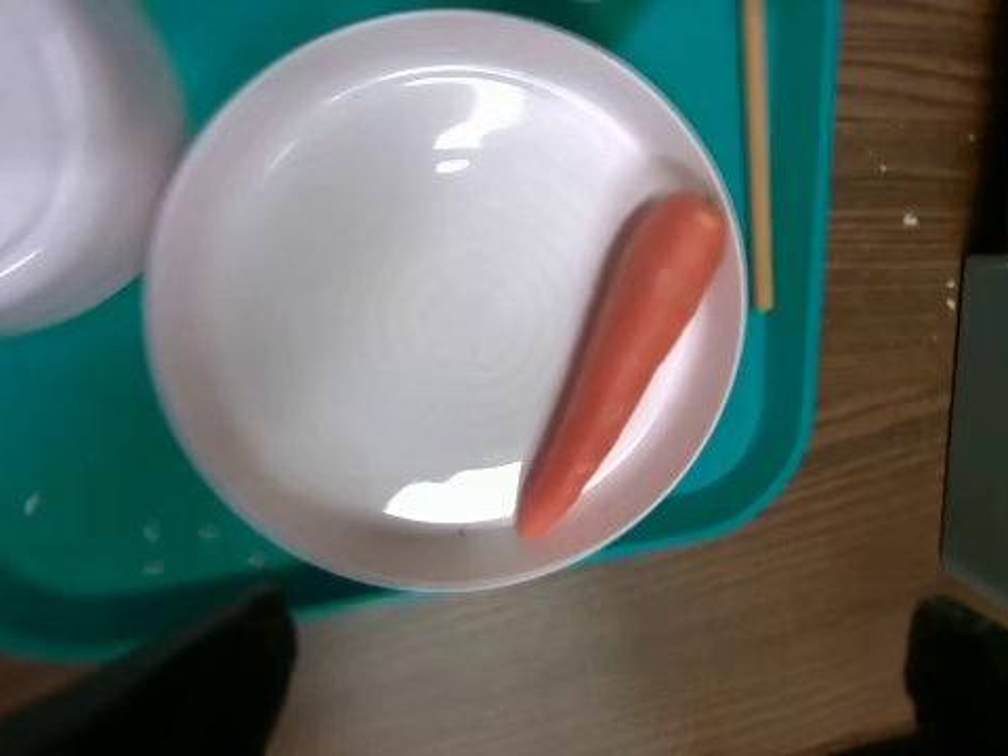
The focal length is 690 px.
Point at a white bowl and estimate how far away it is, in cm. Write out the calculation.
Location: (412, 185)
Edges: (148, 300), (744, 300)
Span in the image = 744 - 148 = 596 px
Physical span: about 18.3 cm
Distance = focal length * physical span / span in the image = 690 * 18.3 / 596 = 21.2 cm
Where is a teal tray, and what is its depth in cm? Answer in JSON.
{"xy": [89, 547], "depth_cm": 22.1}
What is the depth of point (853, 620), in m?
0.336
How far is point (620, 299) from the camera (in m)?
0.226
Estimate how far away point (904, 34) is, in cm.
25.3
